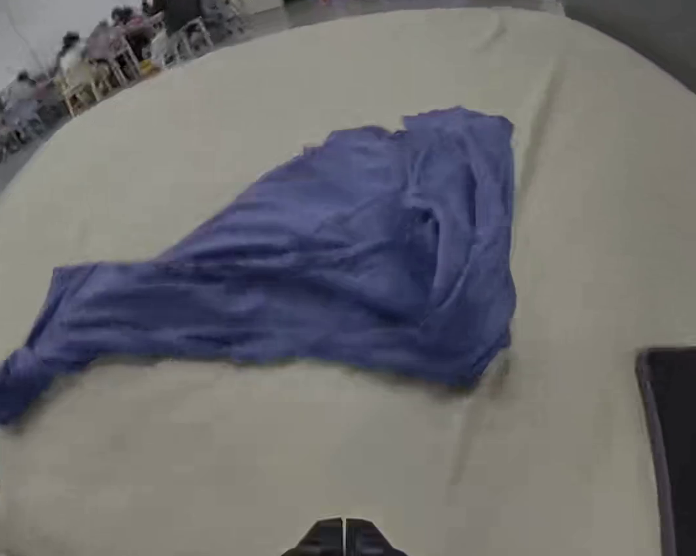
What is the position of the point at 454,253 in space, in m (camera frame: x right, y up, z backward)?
(0.077, 0.019, -0.264)

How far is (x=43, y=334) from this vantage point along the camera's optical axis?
0.301 meters

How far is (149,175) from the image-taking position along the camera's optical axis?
481 millimetres

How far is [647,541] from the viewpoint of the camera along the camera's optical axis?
126mm

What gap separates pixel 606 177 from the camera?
1.070 feet

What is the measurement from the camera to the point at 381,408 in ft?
0.683

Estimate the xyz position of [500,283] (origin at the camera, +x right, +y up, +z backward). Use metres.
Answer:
(0.106, -0.001, -0.248)

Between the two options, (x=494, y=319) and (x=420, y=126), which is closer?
(x=494, y=319)

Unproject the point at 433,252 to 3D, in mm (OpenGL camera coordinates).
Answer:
(62, 20, -268)

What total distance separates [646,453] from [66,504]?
0.406m

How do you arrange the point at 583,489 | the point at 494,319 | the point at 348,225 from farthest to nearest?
the point at 348,225
the point at 494,319
the point at 583,489

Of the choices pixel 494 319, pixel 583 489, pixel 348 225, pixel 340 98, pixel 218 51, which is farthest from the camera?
pixel 218 51

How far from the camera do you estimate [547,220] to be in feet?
0.958

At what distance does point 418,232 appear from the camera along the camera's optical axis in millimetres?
282

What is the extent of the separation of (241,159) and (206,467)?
1.184 feet

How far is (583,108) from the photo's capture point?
431 millimetres

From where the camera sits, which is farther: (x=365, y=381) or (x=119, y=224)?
(x=119, y=224)

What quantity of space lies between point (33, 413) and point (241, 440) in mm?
232

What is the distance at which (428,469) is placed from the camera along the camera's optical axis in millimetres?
181

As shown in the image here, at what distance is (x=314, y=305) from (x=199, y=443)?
0.121m

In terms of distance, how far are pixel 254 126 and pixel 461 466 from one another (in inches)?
19.51

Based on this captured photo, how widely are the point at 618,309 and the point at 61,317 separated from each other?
495mm

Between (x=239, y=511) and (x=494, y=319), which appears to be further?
(x=494, y=319)
